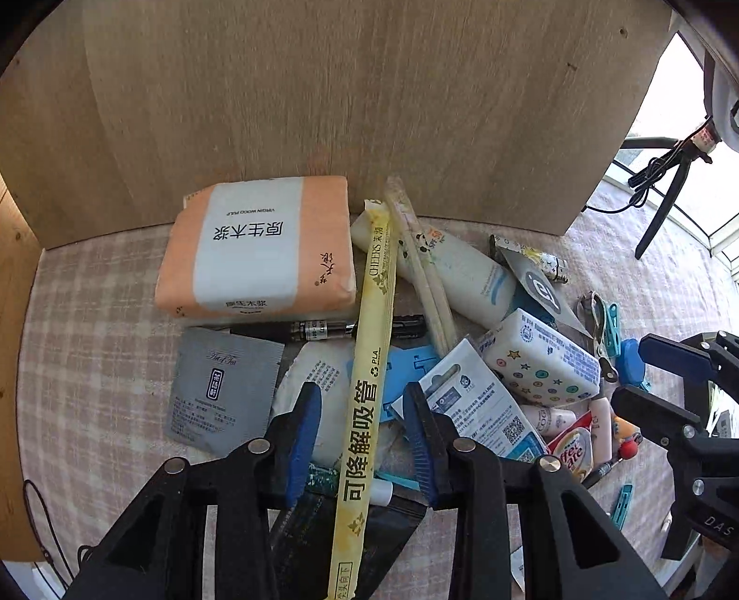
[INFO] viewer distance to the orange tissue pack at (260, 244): 5.2 inches.
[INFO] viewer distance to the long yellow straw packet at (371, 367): 5.3 inches.
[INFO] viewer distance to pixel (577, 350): 5.2 inches.
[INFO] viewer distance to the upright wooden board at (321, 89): 4.8 inches.
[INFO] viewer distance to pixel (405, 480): 5.3 inches.
